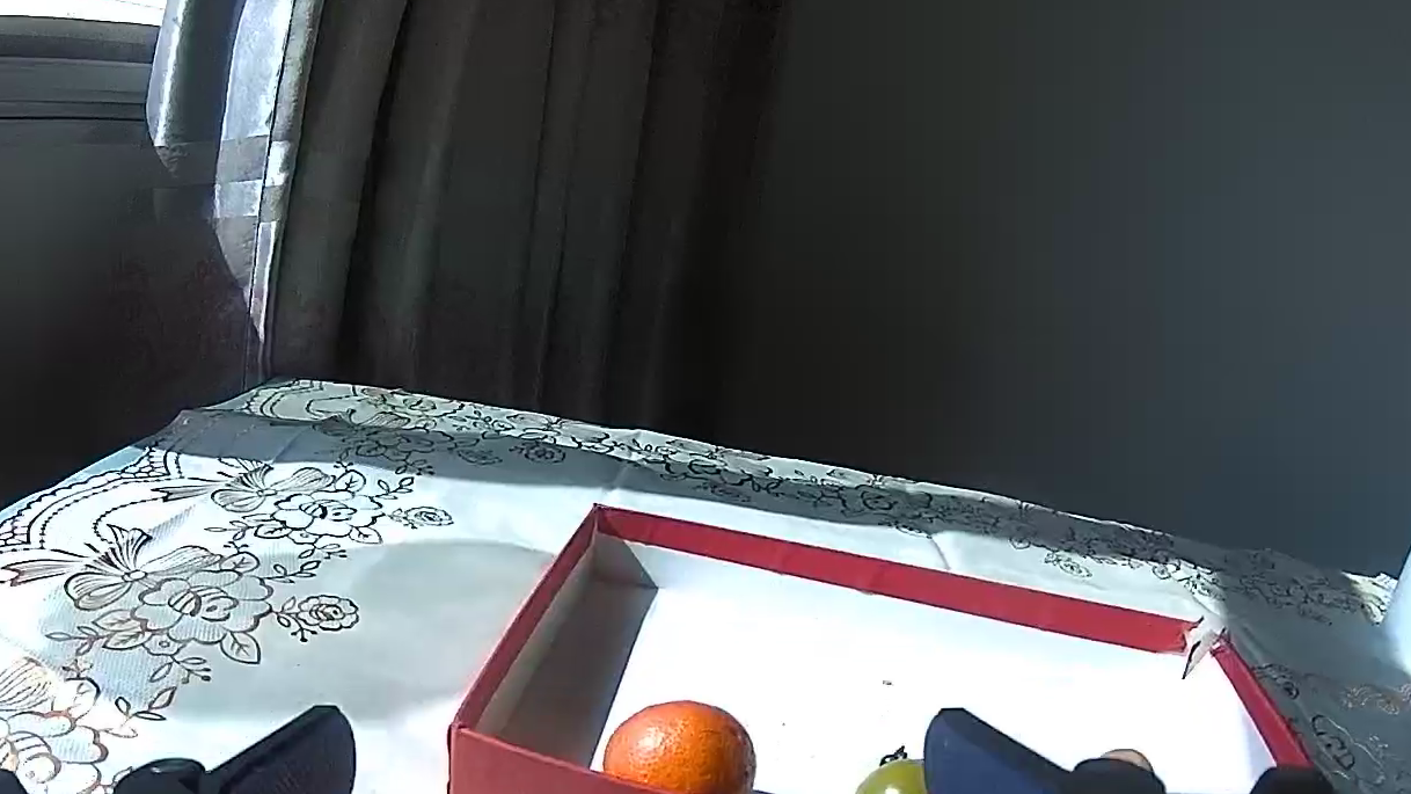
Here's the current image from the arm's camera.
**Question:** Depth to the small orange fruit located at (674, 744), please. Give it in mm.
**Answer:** About 227 millimeters

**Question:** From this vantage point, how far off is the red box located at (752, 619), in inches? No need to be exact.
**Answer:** About 15 inches

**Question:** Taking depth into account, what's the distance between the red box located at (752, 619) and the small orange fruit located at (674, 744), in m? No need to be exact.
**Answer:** About 0.16 meters

